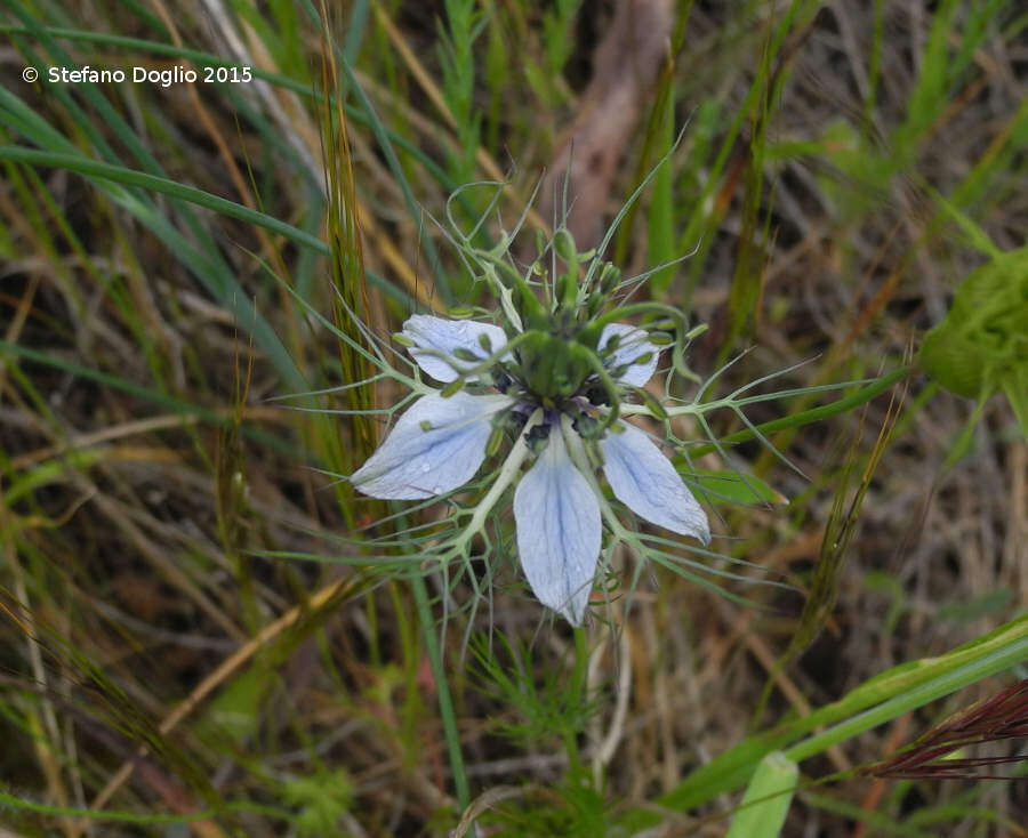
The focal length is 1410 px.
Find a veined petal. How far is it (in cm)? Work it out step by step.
Pixel: (557, 530)
Edge pixels: (553, 425), (571, 623)
Size in pixels = sqrt((571 - 553)**2 + (623 - 425)**2) = 199 px
True size ~ 2.1 cm
Distance from the camera = focal length * true size / size in pixels = 1410 * 2.1 / 199 = 14.9 cm
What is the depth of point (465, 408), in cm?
15.4
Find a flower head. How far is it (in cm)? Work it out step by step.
Pixel: (546, 424)
Edge pixels: (416, 314), (707, 540)
Size in pixels = sqrt((707 - 416)**2 + (540 - 314)**2) = 368 px
True size ~ 3.9 cm
Distance from the camera = focal length * true size / size in pixels = 1410 * 3.9 / 368 = 14.9 cm
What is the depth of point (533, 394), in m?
0.152
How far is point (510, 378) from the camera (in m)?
0.154
